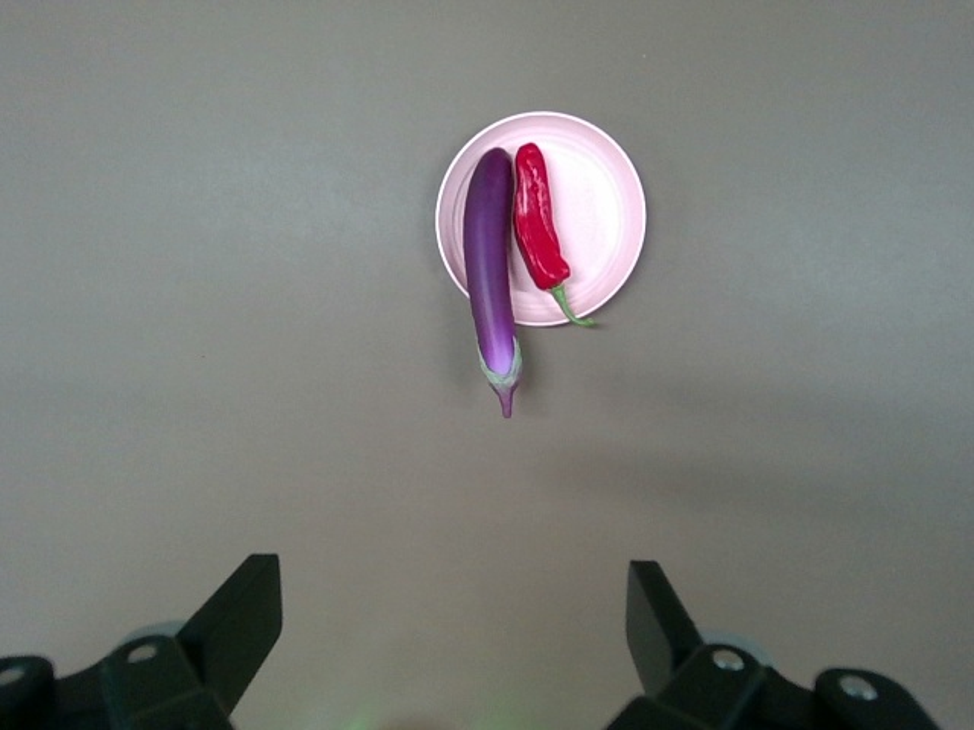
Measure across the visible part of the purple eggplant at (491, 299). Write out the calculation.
Real size ~ 22.0 cm
Opposite edges: (485, 154), (496, 393)
Apparent size = sqrt((496 - 485)**2 + (393 - 154)**2) = 239 px
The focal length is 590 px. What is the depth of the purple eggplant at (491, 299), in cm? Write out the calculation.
Distance from the camera = focal length * real size / apparent size = 590 * 22.0 / 239 = 54.3 cm
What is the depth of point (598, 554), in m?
0.63
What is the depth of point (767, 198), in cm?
56.7
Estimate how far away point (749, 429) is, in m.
0.60
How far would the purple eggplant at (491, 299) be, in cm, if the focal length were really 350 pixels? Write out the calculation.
Distance from the camera = focal length * real size / apparent size = 350 * 22.0 / 239 = 32.2 cm
